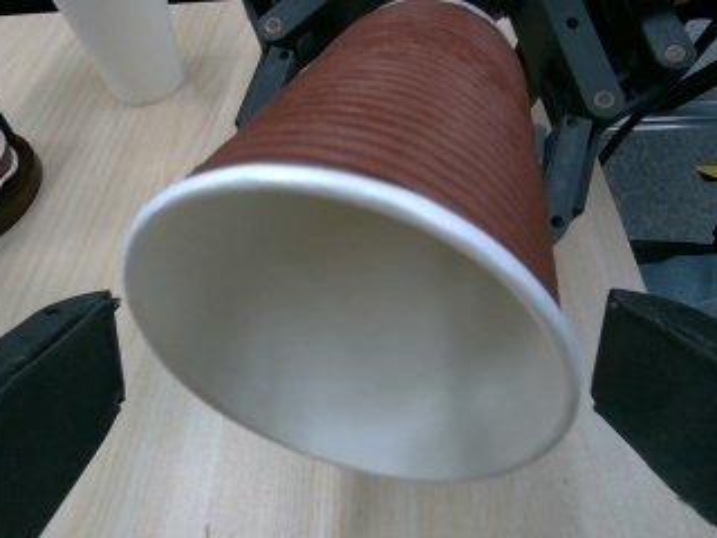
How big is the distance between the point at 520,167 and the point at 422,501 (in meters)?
0.150

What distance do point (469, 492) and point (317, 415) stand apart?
4.29 inches

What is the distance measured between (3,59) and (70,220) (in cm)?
21.4

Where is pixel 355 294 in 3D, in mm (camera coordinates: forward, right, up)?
(105, -1, -6)

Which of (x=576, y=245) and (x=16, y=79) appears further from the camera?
(x=16, y=79)

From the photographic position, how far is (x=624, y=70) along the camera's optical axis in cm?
12.9

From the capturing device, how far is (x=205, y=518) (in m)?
0.183

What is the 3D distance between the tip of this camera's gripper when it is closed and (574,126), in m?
0.064

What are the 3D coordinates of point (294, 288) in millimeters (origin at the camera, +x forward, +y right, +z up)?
(102, -14, -4)

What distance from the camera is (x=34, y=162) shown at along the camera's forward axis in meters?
0.288

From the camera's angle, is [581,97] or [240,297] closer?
[240,297]

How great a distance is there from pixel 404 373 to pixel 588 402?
13.8 centimetres

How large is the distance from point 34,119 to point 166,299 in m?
0.336

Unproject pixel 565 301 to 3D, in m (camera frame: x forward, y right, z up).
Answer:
(0.236, 0.096, -0.015)

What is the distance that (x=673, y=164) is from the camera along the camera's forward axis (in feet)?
3.745

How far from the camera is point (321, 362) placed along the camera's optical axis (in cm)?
10.3

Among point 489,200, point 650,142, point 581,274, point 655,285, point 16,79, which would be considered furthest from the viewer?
point 650,142

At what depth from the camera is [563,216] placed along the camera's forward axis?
110mm

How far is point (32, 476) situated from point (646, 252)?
45.1 centimetres

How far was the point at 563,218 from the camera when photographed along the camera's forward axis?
0.110 metres

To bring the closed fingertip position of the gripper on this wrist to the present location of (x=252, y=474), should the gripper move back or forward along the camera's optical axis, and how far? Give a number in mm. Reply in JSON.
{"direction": "forward", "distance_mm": 79}

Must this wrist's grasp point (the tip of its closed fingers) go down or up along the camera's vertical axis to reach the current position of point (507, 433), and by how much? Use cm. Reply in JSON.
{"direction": "down", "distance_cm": 2.0}

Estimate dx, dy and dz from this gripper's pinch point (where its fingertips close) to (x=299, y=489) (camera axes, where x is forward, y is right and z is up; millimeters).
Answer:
(75, -23, -79)

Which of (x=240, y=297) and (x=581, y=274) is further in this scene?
(x=581, y=274)

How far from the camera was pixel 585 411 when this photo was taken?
0.205 metres

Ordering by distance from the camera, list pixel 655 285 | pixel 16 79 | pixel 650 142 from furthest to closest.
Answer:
pixel 650 142 → pixel 16 79 → pixel 655 285

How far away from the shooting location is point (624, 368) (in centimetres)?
8.7
